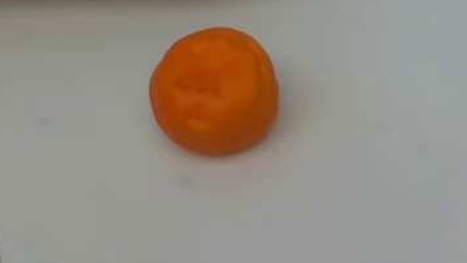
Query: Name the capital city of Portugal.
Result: Lisbon
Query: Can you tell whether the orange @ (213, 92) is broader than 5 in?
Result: no
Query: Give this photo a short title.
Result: Round Orange Object on White
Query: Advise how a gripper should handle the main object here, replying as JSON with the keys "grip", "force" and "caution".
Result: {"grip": "close evenly on opposite sides", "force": "gentle", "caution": "it may roll or dent if squeezed"}
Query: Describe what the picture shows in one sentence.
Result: A single round, slightly lumpy orange object sits on a plain, pale surface.
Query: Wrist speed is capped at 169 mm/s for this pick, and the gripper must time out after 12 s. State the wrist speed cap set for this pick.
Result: 169 mm/s
